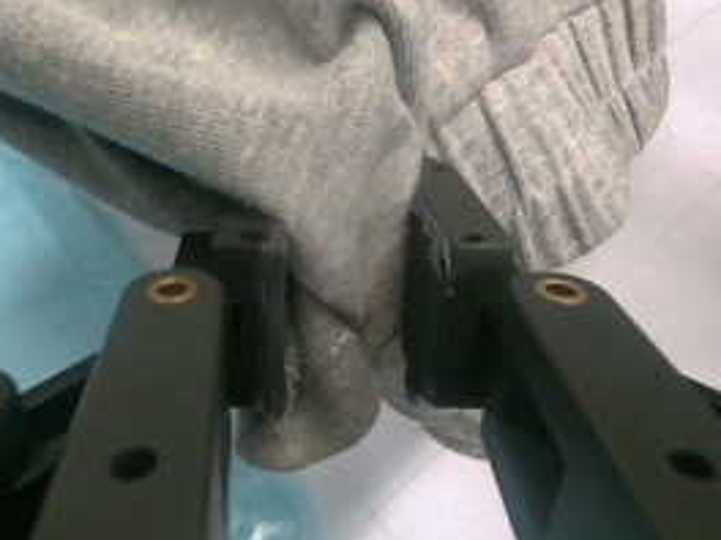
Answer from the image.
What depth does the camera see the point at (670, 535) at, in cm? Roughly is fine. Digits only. 5
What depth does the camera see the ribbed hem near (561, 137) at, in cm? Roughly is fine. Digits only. 14
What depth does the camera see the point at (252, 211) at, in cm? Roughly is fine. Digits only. 9
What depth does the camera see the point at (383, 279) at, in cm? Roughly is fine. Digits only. 10
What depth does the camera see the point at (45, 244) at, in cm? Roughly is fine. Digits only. 25
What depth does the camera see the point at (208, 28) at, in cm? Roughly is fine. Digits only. 9
